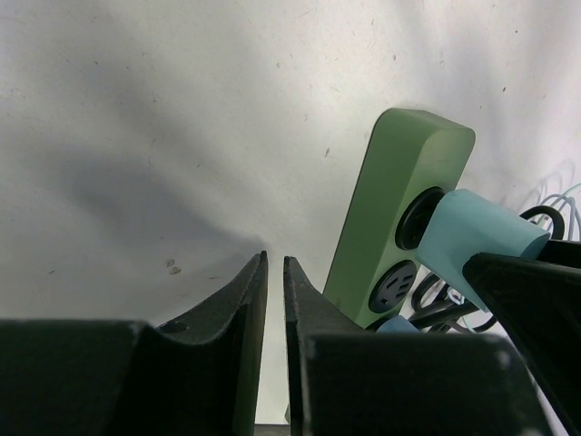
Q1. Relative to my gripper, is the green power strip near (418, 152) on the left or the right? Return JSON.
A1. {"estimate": "right"}

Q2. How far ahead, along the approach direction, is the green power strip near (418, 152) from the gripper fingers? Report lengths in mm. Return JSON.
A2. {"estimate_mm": 41}

